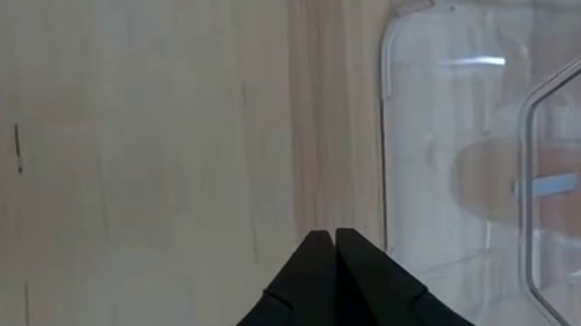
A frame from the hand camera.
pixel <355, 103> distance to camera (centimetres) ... 19.9
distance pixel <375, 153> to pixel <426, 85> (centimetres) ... 4.0
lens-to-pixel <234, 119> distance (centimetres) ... 17.3
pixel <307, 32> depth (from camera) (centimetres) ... 18.6
